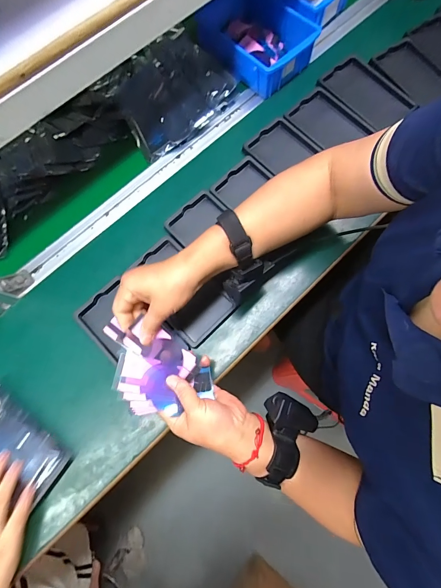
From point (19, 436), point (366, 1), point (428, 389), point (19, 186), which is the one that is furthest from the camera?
point (366, 1)

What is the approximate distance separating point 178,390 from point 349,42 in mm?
707

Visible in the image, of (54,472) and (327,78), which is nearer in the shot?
(54,472)

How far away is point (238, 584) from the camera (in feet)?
3.383

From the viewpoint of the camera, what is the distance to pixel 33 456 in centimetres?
43.1

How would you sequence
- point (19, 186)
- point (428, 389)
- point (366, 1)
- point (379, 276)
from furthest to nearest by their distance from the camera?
point (366, 1) > point (19, 186) > point (379, 276) > point (428, 389)

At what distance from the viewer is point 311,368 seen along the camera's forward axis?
2.031 feet

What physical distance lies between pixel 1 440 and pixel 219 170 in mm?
520

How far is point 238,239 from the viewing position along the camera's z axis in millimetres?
363

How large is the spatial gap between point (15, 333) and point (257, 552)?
1.028 meters

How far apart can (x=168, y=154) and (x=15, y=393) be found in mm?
434

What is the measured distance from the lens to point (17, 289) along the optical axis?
1.596 ft

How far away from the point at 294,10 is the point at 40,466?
0.816 m

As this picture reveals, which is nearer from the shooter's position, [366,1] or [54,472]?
[54,472]

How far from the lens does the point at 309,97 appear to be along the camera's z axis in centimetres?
54.0

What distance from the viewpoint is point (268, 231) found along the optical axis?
37.0 centimetres

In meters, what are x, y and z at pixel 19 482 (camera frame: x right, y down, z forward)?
(-0.262, 0.246, 0.426)

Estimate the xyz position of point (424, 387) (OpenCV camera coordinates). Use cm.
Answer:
(14.0, 6.4, 20.9)

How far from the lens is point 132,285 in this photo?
1.167 feet

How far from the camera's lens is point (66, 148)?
544mm

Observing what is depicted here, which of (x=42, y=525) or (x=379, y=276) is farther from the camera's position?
(x=42, y=525)

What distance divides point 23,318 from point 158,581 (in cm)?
98.8

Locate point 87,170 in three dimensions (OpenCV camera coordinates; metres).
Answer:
(-0.228, -0.214, 0.547)
